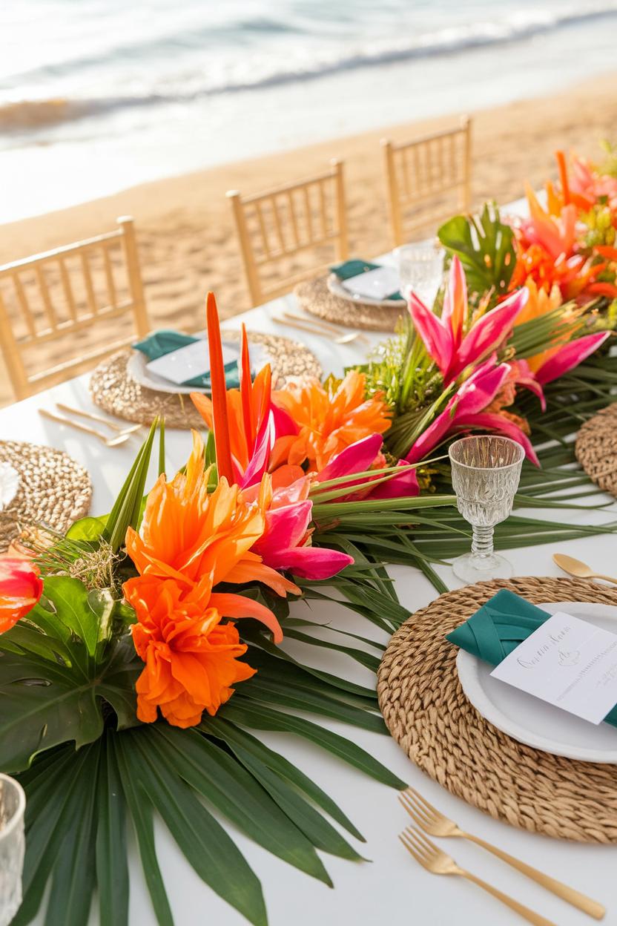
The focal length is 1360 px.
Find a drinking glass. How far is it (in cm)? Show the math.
Pixel: (484, 499)
Edges: (478, 581), (487, 434)
Apparent size = √((487 − 478)² + (581 − 434)²) = 147 px
Actual size ≈ 16.3 cm
Distance = focal length × actual size / apparent size = 1360 × 16.3 / 147 = 150.8 cm
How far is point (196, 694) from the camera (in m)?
1.315
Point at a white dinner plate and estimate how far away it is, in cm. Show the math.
Pixel: (171, 387)
Edges: (129, 374), (269, 358)
Apparent size = √((269 − 129)² + (374 − 358)²) = 141 px
Actual size ≈ 21.3 cm
Distance = focal length × actual size / apparent size = 1360 × 21.3 / 141 = 205.4 cm
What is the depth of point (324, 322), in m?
2.263
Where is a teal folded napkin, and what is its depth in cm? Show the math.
Pixel: (176, 342)
Edges: (145, 337), (239, 383)
Apparent size = √((239 − 145)² + (383 − 337)²) = 105 px
Actual size ≈ 16.0 cm
Distance = focal length × actual size / apparent size = 1360 × 16.0 / 105 = 207.2 cm
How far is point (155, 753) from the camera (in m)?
1.336
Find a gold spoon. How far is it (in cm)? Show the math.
Pixel: (85, 429)
Edges: (39, 410), (125, 443)
Apparent size = √((125 − 39)² + (443 − 410)²) = 92 px
Actual size ≈ 12.6 cm
Distance = focal length × actual size / apparent size = 1360 × 12.6 / 92 = 186.3 cm
